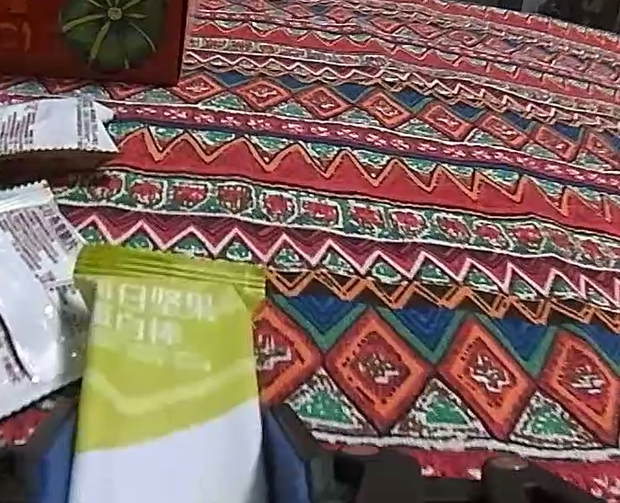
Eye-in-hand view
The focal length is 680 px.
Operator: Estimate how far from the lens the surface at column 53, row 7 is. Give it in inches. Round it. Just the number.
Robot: 13
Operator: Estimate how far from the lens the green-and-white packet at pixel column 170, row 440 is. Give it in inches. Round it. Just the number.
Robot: 5
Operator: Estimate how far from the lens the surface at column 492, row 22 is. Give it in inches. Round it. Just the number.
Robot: 25
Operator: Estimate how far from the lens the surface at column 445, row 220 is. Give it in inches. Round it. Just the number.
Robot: 11
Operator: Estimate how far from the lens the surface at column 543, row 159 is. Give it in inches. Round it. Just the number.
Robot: 14
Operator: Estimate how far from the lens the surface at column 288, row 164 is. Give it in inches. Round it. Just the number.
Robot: 12
